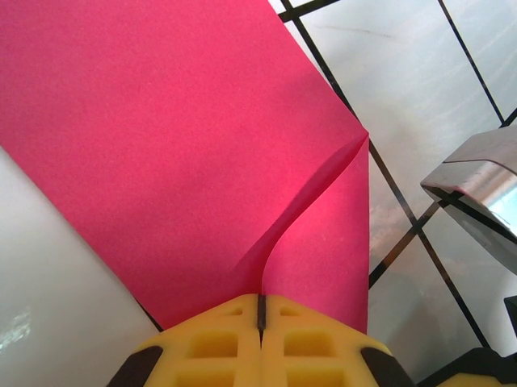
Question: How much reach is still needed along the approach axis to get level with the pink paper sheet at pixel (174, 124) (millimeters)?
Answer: Approx. 26 mm.

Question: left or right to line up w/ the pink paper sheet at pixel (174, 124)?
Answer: It's left for the pink paper sheet at pixel (174, 124).

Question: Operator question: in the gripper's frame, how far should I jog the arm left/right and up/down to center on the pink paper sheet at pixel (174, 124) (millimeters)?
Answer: To center the pink paper sheet at pixel (174, 124) on the tool axis, the gripper moves 26 mm left and 49 mm up.

